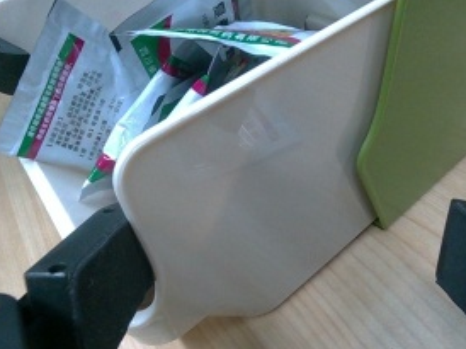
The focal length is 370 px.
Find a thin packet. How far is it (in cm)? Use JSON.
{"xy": [73, 96], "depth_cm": 16.5}
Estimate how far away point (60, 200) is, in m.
0.138
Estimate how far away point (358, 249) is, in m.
0.181
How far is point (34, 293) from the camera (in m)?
0.060
